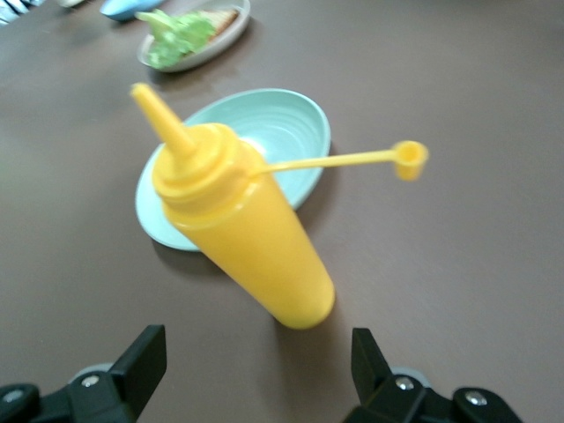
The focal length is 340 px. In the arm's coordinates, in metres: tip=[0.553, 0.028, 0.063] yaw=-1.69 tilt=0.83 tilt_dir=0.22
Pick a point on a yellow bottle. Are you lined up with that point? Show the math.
Yellow bottle: at (232, 209)
Spot straight below the gripper: (302, 368)
Offset right in the picture ≈ 0.016 m (measured parallel to the ground, though from here the point appears left of the landing spot)
Offset up in the picture ≈ 0.023 m
Picture right, in the arm's axes = (cos(yaw), sin(yaw)) = (cos(-1.69), sin(-1.69)) = (-0.119, -0.993)
Picture up, in the arm's axes = (-sin(yaw), cos(yaw)) = (0.993, -0.119)
Move = offset right * picture right + offset up * picture up = 0.016 * (-0.119, -0.993) + 0.023 * (0.993, -0.119) = (0.021, -0.019) m
Target = tip + move = (0.553, 0.028) + (0.021, -0.019) = (0.574, 0.009) m
Length of the move = sqrt(0.021^2 + (-0.019)^2) = 0.028 m
Lined up (within 0.02 m)? 0.028 >= 0.02, so no
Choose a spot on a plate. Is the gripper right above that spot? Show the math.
Plate: at (280, 122)
Spot straight below the gripper: (302, 368)
Offset right in the picture ≈ -0.010 m
Offset up in the picture ≈ 0.237 m
Picture right, in the arm's axes = (cos(yaw), sin(yaw)) = (cos(-1.69), sin(-1.69)) = (-0.119, -0.993)
Picture up, in the arm's axes = (-sin(yaw), cos(yaw)) = (0.993, -0.119)
Move = offset right * picture right + offset up * picture up = -0.010 * (-0.119, -0.993) + 0.237 * (0.993, -0.119) = (0.237, -0.018) m
Target = tip + move = (0.553, 0.028) + (0.237, -0.018) = (0.790, 0.010) m
Length of the move = sqrt(0.237^2 + (-0.018)^2) = 0.238 m
Lined up (within 0.02 m)? 0.238 >= 0.02, so no
